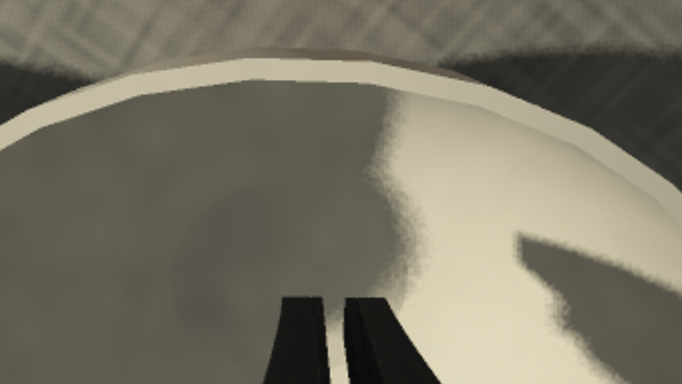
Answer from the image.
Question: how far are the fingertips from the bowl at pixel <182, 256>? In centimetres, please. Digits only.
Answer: 8.3

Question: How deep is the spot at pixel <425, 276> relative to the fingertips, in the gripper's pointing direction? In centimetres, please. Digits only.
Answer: 6.4

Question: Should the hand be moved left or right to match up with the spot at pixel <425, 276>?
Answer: right

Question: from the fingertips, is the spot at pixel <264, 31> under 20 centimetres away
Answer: Yes

